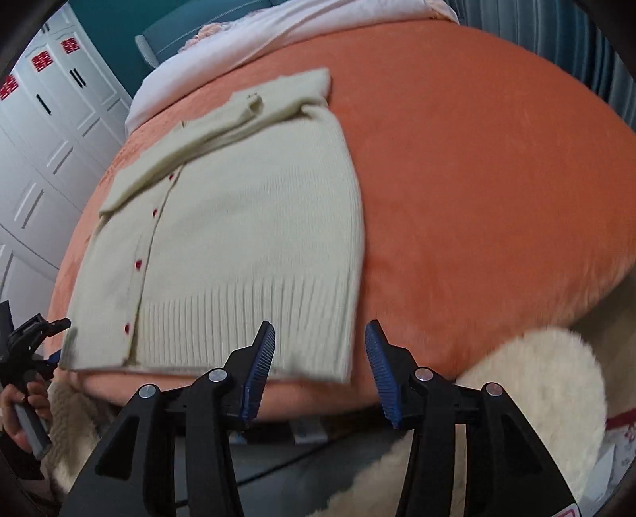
Estimate depth: point (380, 128). Use centimetres. 23.7
Point (221, 157) or point (189, 220), farther from camera? point (221, 157)
What is the distance between the camera and point (140, 325) in centimetres? 19.0
